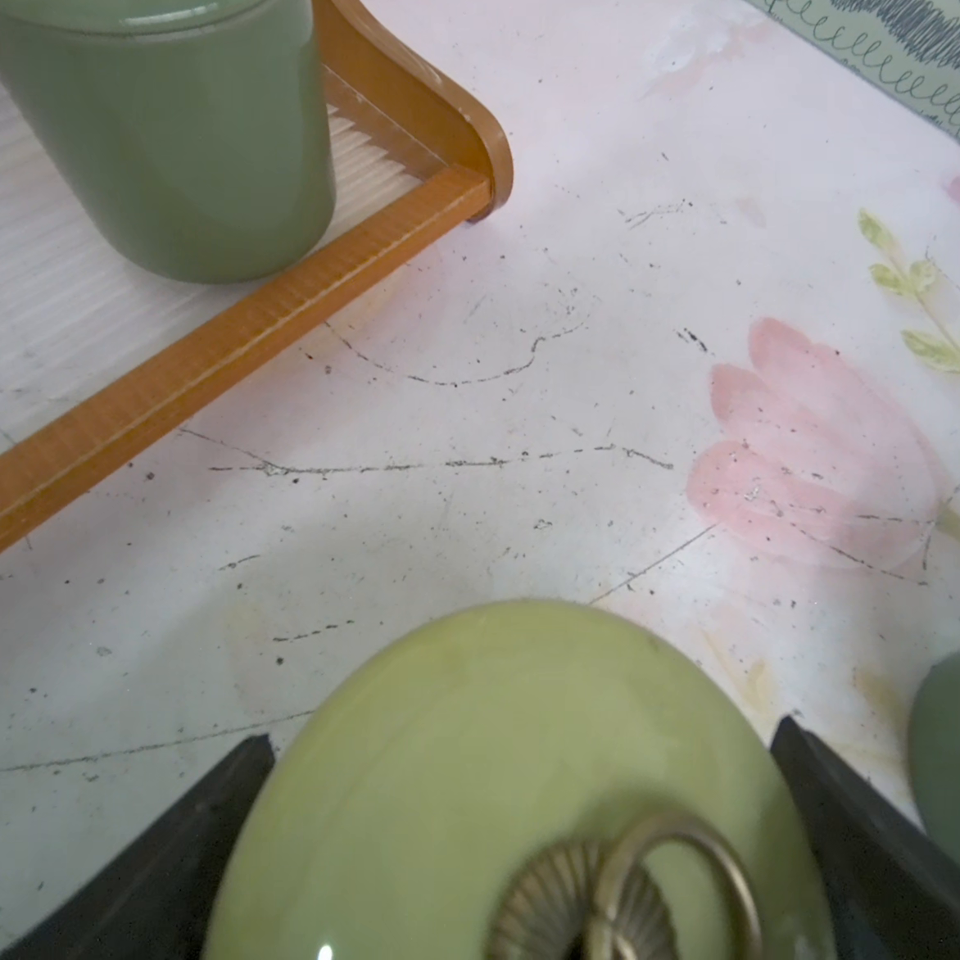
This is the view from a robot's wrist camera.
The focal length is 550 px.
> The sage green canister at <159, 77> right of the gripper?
Nope.
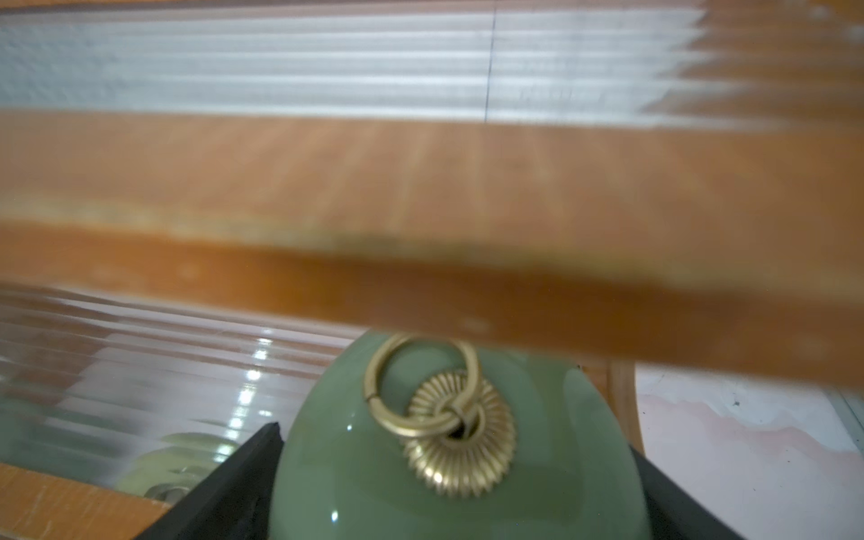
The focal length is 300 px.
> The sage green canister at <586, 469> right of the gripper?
Yep.
